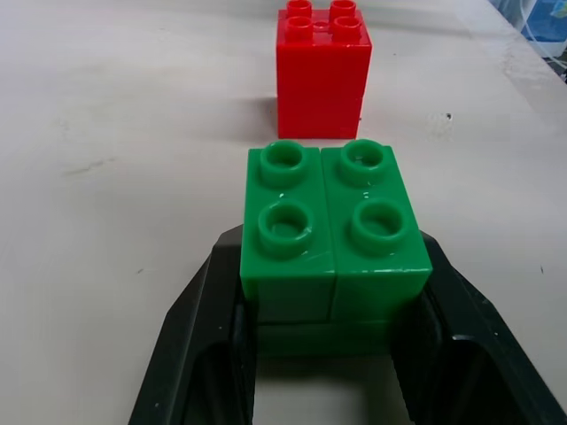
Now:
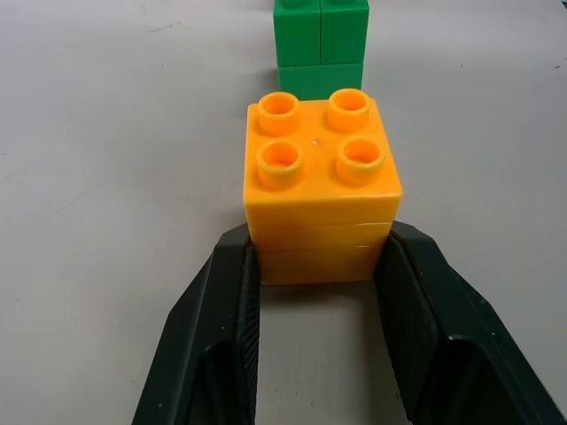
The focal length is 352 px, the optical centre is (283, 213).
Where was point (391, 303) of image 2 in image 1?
on the gripper
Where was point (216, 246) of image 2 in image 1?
on the gripper
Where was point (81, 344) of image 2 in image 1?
out of view
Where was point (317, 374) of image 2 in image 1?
out of view
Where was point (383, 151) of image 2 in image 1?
moved
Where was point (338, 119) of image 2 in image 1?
moved
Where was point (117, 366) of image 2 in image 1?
out of view
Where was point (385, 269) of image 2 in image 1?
on the gripper
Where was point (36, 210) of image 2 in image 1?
out of view
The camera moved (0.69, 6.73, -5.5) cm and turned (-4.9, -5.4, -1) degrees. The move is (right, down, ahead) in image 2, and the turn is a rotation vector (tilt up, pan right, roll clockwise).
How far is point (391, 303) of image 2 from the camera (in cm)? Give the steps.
Same point in image 1: it moves with the camera, so can't triangulate
Depth ~ 8.6 cm
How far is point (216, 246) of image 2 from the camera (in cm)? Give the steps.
Same point in image 1: it moves with the camera, so can't triangulate
Depth ~ 8.3 cm
